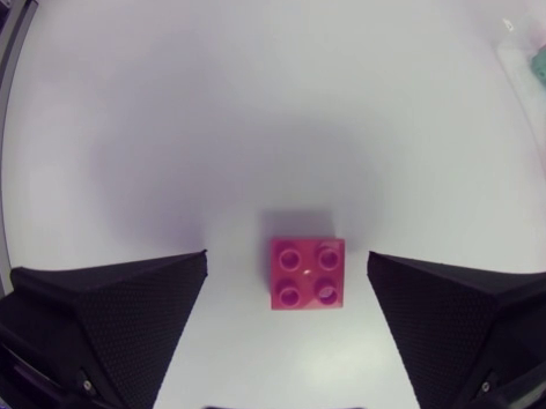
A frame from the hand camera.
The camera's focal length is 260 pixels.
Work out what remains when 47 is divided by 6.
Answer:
The remainder is 5.
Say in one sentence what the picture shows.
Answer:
The picture shows a robot gripper's two dark fingers open around a small reddish toy brick on a pale surface.
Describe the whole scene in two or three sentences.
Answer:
A reddish-pink toy brick with four round studs sits on a smooth, pale surface. Two black, textured gripper fingers reach in from the lower left and lower right, on either side of the brick. Part of a clear or whitish item with something green is visible at the upper right edge, and a dark strip runs along the left edge.
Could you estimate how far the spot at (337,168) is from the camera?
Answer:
128 mm.
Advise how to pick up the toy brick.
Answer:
Close the fingers evenly on two opposite flat sides of the brick, then lift it straight up.
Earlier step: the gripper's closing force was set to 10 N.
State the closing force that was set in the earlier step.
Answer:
10 N
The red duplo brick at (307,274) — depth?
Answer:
106 mm.
